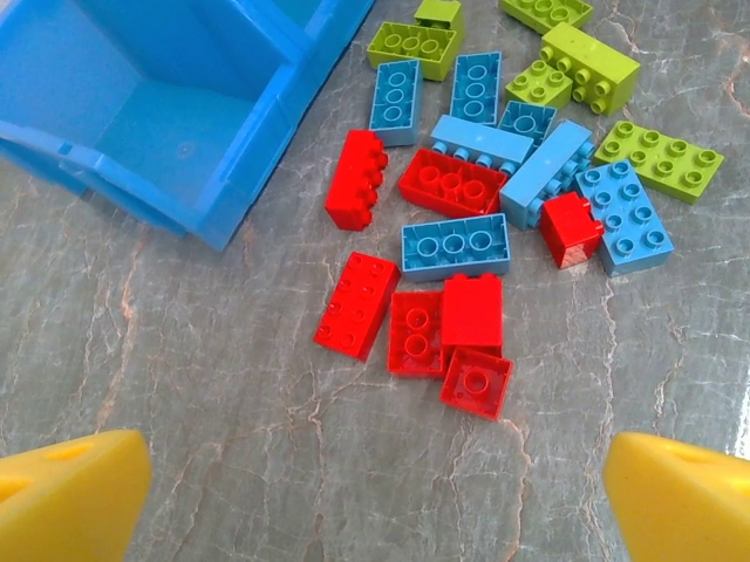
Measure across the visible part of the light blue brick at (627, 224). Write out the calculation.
Real size ≈ 6.6 cm
Edge pixels: (606, 165), (643, 270)
Apparent size = √((643 - 606)² + (270 - 165)²) = 111 px
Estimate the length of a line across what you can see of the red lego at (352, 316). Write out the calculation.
Real size ≈ 6.3 cm
Edge pixels: (338, 351), (378, 258)
Apparent size = √((378 - 338)² + (351 - 258)²) = 101 px
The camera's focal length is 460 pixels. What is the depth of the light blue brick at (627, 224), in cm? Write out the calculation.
Depth = focal length × real size / apparent size = 460 × 6.6 / 111 = 27.4 cm
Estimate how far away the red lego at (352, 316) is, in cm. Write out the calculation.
Depth = focal length × real size / apparent size = 460 × 6.3 / 101 = 28.7 cm
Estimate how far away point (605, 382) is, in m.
0.250
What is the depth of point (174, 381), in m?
0.325
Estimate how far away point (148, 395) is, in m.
0.326
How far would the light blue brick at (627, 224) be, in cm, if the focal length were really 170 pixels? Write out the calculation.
Depth = focal length × real size / apparent size = 170 × 6.6 / 111 = 10.1 cm
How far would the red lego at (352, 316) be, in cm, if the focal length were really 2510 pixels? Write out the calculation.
Depth = focal length × real size / apparent size = 2510 × 6.3 / 101 = 156.6 cm
